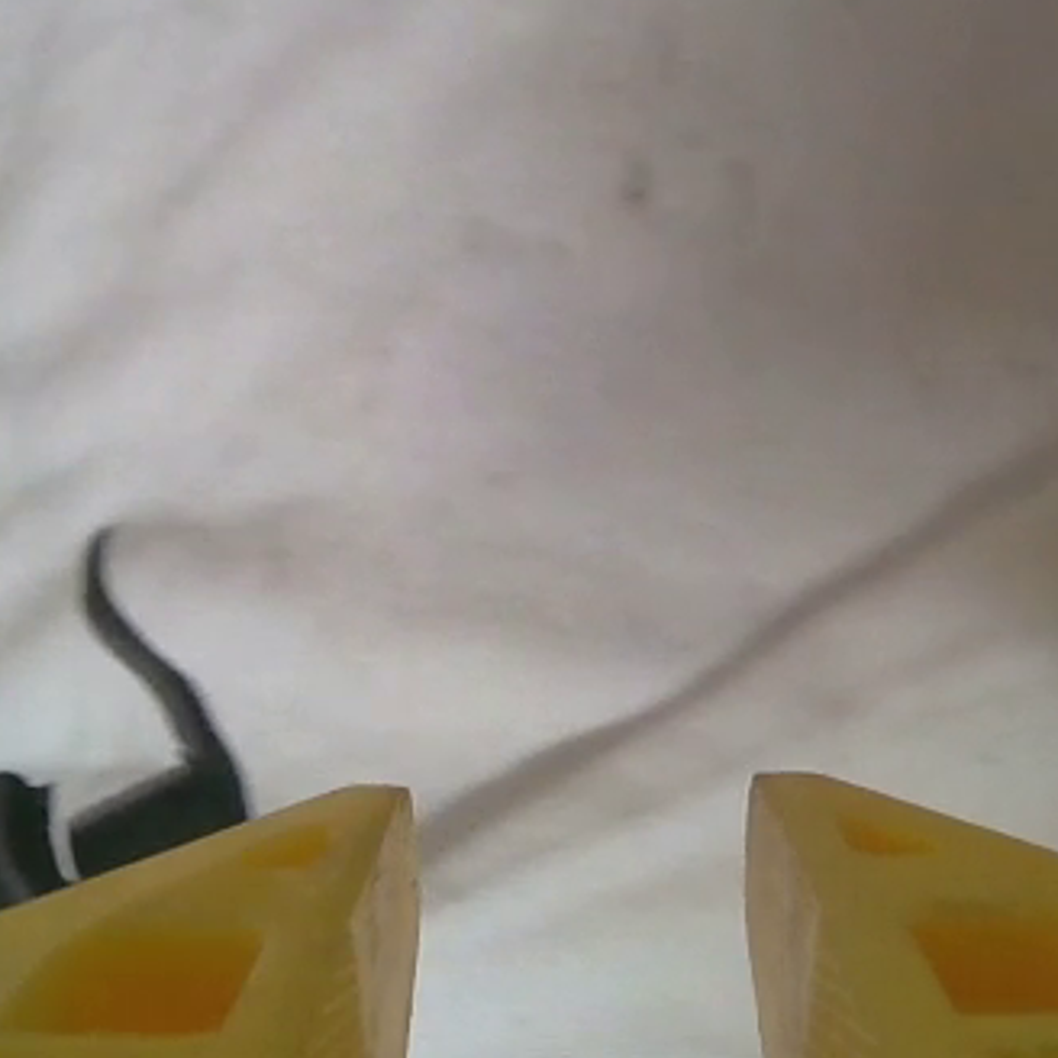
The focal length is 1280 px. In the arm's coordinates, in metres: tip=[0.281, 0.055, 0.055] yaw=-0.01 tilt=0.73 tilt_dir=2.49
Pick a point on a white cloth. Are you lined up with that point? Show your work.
White cloth: at (733, 182)
Where the gripper would land if lowered vertically: (829, 691)
Gap right in the picture ≈ -0.010 m
Gap up in the picture ≈ 0.052 m
Picture right, in the arm's axes = (cos(yaw), sin(yaw)) = (cos(-0.01), sin(-0.01)) = (1.000, -0.010)
Picture up, in the arm's axes = (-sin(yaw), cos(yaw)) = (0.010, 1.000)
Move = gap right · picture right + gap up · picture up = -0.010 · (1.000, -0.010) + 0.052 · (0.010, 1.000) = (-0.009, 0.052) m
Target = tip + move = (0.281, 0.055) + (-0.009, 0.052) = (0.272, 0.107) m
Length of the move = √((-0.009)² + 0.052²) = 0.053 m
Lined up (within 0.02 m)? 0.053 ≥ 0.02, so no
